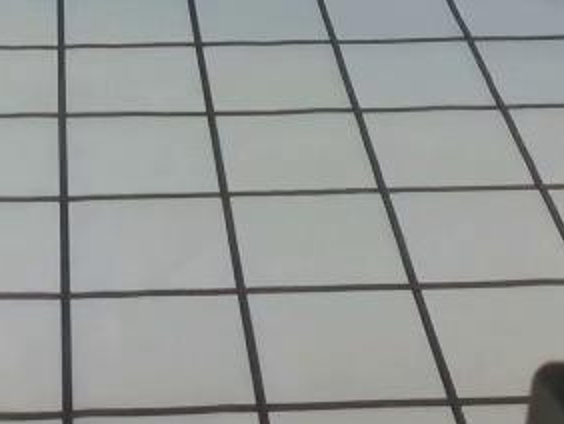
<question>Determine whether the surface at <55, 363> is located at a distance greater than 0.5 m from the camera.
a. No
b. Yes</question>
<answer>a.</answer>
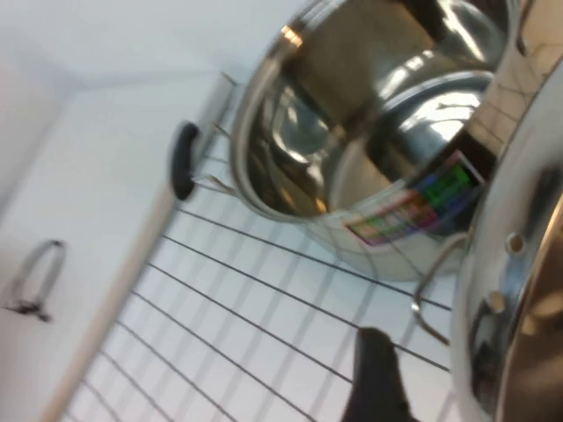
<question>Determine whether the surface at <129, 193> is located at a distance greater than 0.4 m from the camera.
a. Yes
b. No</question>
<answer>a.</answer>
